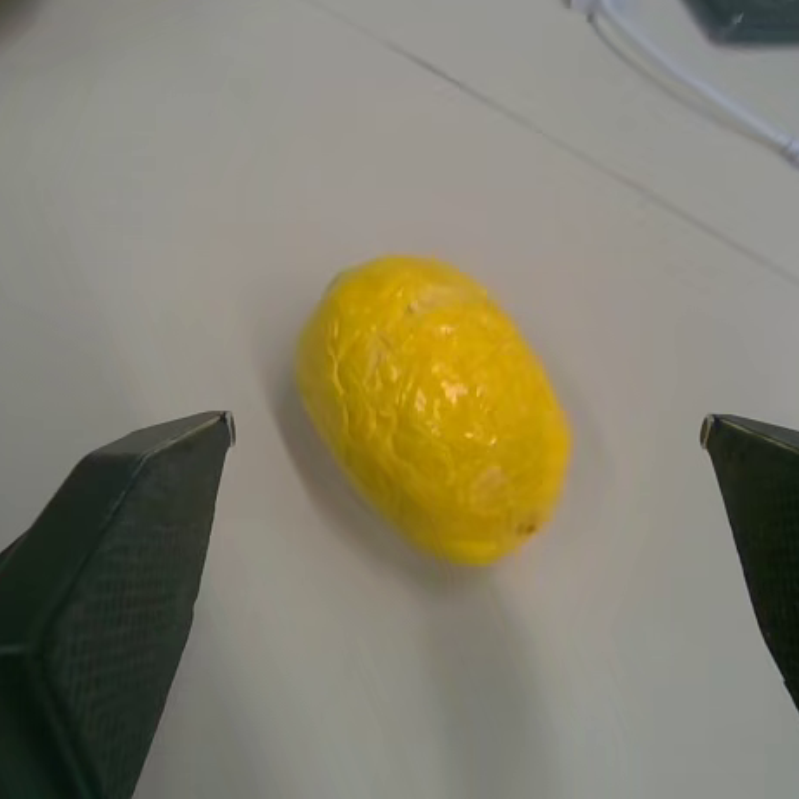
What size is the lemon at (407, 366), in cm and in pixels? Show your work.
Actual size ≈ 7.2 cm
Edges: (342, 272), (527, 539)
Size in pixels = √((527 - 342)² + (539 - 272)²) = 325 px
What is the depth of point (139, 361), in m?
0.18
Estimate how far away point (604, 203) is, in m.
0.24
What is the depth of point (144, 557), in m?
0.07
